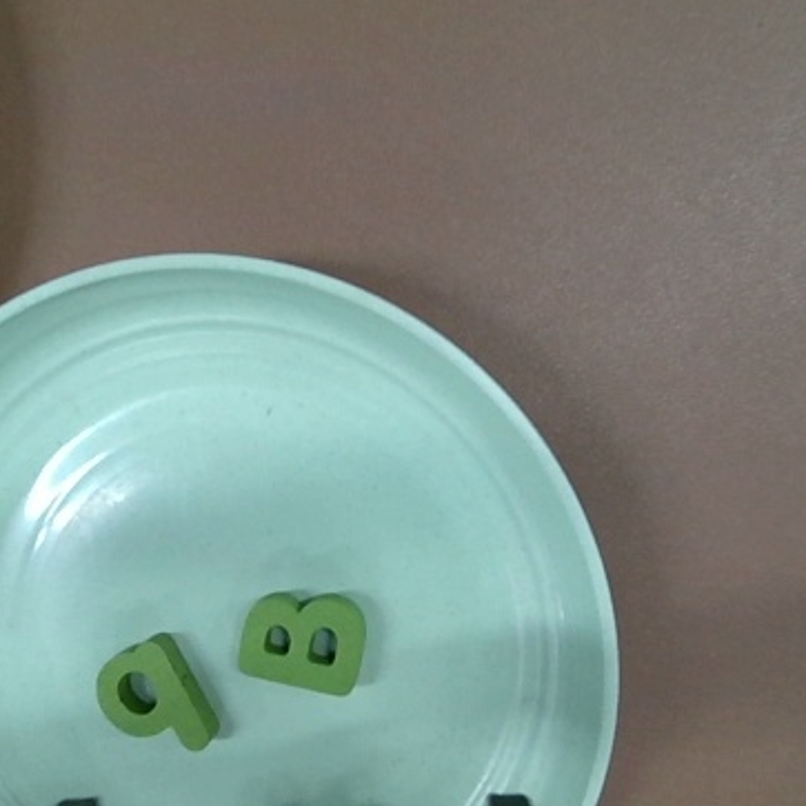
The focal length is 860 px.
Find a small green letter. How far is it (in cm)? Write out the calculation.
Position in the image: (152, 696)
Edge pixels: (118, 725), (195, 681)
Apparent size = sqrt((195 - 118)**2 + (725 - 681)**2) = 89 px
Real size ~ 2.4 cm
Depth = focal length * real size / apparent size = 860 * 2.4 / 89 = 23.2 cm
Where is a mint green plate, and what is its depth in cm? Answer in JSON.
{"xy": [165, 440], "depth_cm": 22.2}
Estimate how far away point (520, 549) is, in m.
0.207
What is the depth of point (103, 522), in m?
0.228
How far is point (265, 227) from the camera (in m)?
0.217
